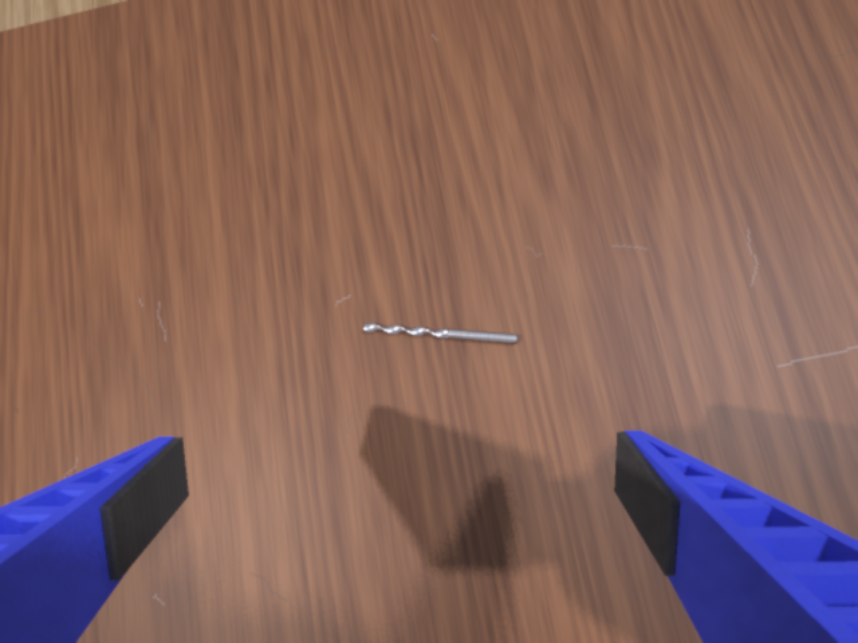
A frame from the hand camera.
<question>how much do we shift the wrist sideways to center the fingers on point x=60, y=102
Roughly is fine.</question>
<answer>left by 0.16 m</answer>
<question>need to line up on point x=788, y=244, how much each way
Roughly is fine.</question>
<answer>right by 0.14 m and up by 0.05 m</answer>
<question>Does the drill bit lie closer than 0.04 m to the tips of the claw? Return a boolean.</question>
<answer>false</answer>
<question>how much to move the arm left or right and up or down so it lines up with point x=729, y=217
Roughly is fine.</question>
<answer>right by 0.12 m and up by 0.06 m</answer>
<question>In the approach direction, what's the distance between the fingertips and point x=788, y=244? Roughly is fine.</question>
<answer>0.08 m</answer>
